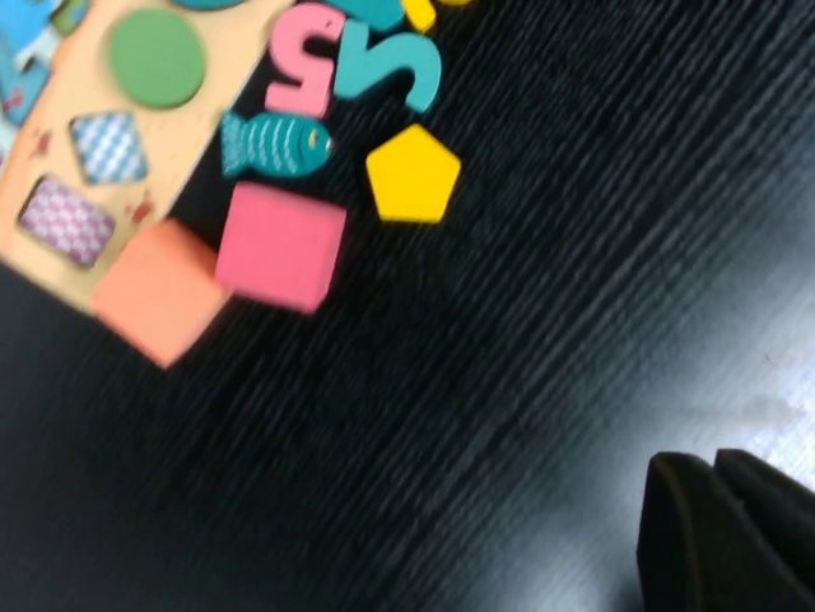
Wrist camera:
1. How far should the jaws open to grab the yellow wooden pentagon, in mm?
32
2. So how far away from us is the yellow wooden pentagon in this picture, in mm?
273
